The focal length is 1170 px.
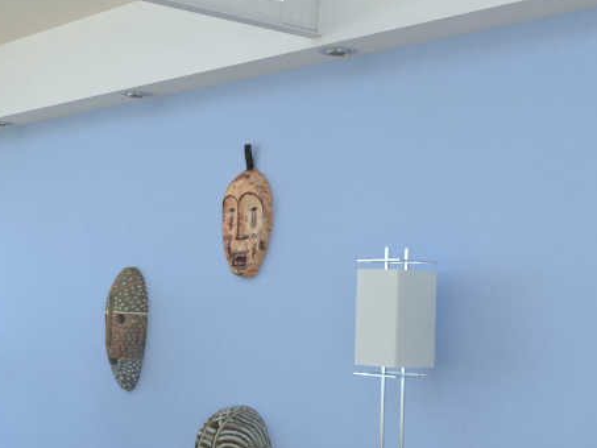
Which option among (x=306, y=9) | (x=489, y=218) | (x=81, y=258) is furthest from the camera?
(x=81, y=258)

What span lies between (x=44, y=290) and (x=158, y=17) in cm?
162

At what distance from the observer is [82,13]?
506 cm

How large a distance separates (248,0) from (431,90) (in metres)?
0.66

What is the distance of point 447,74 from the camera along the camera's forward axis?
3815 mm

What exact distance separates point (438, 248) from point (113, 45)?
6.07 ft

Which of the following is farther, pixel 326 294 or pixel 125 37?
pixel 125 37

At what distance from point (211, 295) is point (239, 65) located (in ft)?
3.05

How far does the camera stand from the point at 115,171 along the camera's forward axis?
17.1 feet

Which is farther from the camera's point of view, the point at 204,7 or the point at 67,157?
the point at 67,157

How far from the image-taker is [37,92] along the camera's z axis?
5.36 meters

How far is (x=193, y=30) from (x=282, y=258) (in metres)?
0.94

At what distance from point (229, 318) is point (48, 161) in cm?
161

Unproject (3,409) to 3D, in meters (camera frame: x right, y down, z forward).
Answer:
(-1.51, 0.94, 5.84)

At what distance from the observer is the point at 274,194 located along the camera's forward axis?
4.39m

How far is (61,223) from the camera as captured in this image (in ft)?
18.1

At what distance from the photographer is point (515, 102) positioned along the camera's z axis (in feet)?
11.8

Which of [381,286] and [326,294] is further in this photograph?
[326,294]

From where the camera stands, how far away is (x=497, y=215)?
362 centimetres

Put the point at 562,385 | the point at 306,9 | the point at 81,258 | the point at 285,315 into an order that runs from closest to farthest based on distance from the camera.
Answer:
the point at 562,385 < the point at 306,9 < the point at 285,315 < the point at 81,258

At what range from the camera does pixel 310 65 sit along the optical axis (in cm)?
429

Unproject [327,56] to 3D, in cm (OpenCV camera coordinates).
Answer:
(10, -58, 413)

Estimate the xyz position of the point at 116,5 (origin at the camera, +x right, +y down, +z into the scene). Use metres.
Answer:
(-0.76, -0.90, 4.89)
